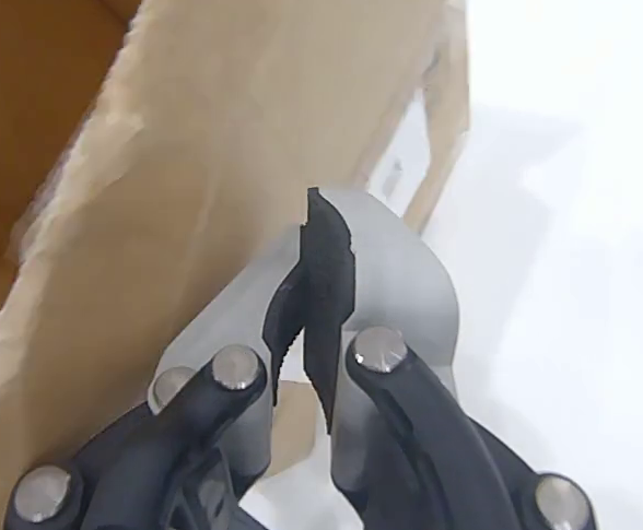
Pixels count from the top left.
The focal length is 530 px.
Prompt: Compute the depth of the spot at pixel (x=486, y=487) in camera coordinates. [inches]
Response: about 2.7 inches

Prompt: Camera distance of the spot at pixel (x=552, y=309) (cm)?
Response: about 30.8 centimeters

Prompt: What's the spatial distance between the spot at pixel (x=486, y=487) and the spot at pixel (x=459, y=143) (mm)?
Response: about 288 millimeters

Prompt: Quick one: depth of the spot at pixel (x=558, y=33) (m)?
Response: about 0.339 meters

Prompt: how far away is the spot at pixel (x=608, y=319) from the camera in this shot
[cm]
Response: about 29.9 centimeters

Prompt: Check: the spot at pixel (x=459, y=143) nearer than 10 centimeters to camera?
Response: nope

